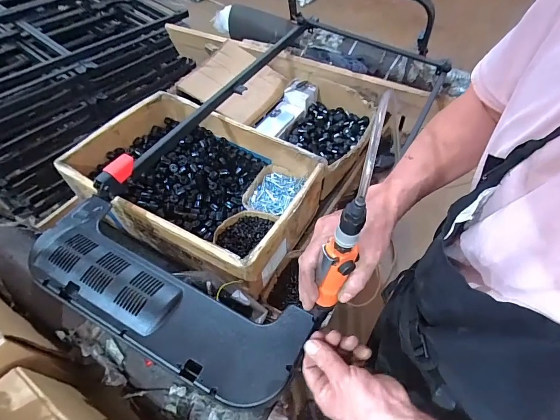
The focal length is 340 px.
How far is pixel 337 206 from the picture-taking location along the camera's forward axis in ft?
3.33

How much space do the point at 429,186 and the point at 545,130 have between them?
7.36 inches

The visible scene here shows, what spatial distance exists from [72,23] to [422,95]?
2.03 m

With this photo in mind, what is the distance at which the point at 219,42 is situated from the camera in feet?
3.95

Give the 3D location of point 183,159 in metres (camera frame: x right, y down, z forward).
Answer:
(-0.258, -0.136, 0.950)

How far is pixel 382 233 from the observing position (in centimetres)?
40.9

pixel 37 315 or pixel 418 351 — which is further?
pixel 37 315

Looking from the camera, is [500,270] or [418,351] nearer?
[500,270]

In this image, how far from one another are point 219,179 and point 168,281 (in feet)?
1.32

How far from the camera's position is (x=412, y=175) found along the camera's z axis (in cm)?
44.1

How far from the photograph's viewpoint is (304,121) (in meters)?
1.10

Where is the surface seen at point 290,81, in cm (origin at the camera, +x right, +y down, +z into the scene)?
(3.9, -42.4, 113.1)

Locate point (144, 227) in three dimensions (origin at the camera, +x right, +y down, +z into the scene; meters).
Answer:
(-0.289, 0.039, 0.765)

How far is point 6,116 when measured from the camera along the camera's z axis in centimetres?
132.5

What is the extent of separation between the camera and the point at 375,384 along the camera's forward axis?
39.3 centimetres

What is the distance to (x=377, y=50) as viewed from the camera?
3.458 ft

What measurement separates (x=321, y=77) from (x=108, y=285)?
863 mm

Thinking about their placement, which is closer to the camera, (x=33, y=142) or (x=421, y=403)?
(x=421, y=403)

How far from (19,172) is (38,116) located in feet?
0.82

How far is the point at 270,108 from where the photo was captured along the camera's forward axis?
110.8 cm

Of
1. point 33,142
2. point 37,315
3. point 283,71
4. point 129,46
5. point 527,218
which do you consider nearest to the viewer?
point 527,218

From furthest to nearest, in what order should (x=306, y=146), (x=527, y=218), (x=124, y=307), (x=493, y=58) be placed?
1. (x=306, y=146)
2. (x=124, y=307)
3. (x=493, y=58)
4. (x=527, y=218)

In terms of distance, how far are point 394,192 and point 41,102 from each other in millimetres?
1480
